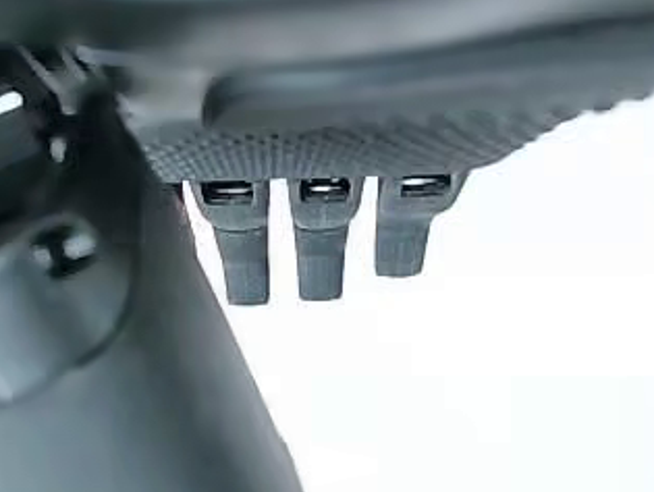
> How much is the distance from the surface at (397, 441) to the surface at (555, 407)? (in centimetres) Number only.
19.6
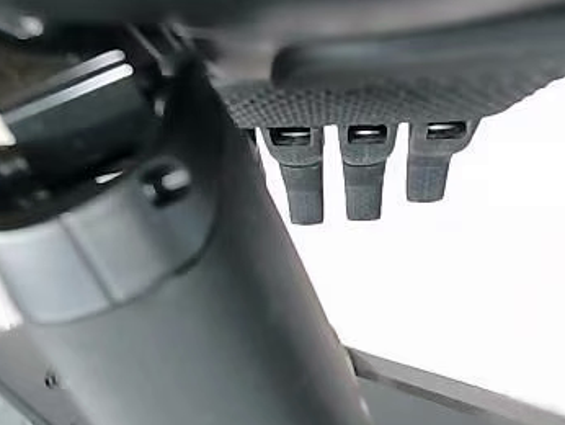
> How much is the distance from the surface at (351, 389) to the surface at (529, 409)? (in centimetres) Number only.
64.8
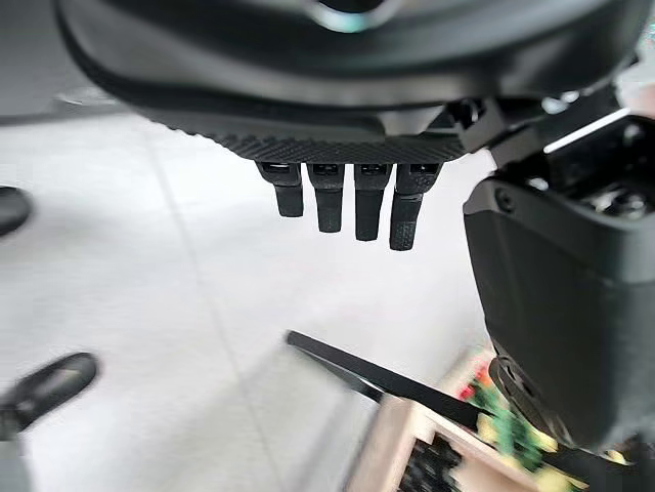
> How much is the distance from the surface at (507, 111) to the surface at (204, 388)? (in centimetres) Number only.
68.0
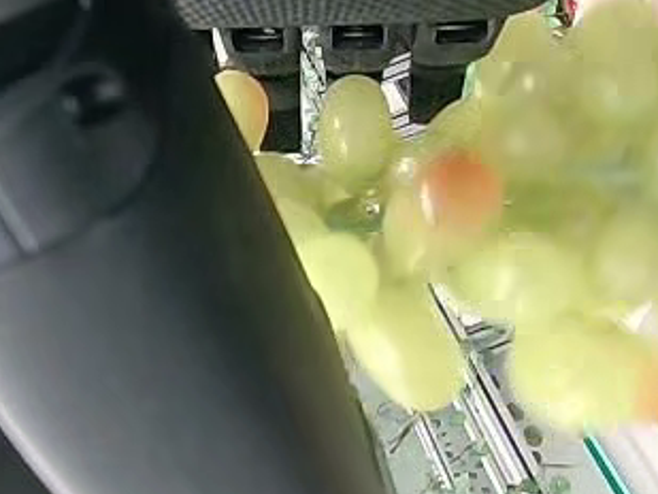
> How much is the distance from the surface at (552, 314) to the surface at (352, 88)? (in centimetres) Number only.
5.4
